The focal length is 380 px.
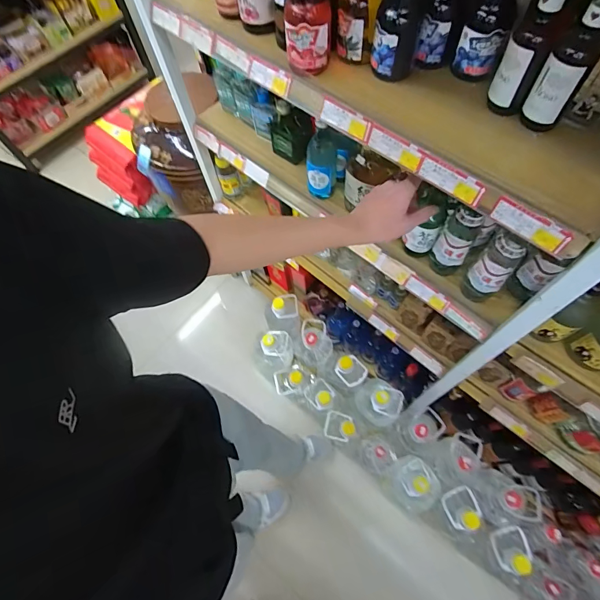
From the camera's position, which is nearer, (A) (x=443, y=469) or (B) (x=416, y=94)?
(B) (x=416, y=94)

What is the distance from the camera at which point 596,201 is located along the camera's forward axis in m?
0.47

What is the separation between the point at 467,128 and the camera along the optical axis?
53.7cm

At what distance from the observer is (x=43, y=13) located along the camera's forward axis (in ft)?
6.02

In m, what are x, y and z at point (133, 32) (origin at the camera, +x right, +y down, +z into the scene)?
(-0.965, -1.567, 2.093)

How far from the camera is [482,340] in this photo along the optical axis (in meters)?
0.73

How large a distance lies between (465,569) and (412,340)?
88.1 centimetres

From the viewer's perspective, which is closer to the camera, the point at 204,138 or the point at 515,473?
the point at 204,138

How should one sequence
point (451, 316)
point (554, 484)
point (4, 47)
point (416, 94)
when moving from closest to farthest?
point (416, 94), point (451, 316), point (554, 484), point (4, 47)

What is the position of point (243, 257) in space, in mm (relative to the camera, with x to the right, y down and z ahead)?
(-75, -60, 508)

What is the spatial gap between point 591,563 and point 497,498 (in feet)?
0.87

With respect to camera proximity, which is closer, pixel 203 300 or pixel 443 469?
pixel 443 469

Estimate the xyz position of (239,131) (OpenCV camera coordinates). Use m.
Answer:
(-0.162, -0.456, 0.984)

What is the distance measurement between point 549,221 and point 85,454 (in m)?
0.59

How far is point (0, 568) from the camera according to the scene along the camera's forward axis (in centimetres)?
36.5

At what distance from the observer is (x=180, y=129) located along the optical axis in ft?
3.73

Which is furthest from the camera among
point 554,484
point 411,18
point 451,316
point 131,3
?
point 131,3

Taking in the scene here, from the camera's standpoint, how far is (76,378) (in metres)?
0.42

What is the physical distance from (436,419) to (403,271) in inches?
28.23

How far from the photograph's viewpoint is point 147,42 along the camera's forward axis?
2.13 meters

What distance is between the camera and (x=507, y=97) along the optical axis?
1.636 ft

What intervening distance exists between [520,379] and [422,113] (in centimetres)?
61.3

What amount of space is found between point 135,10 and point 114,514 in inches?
102.28
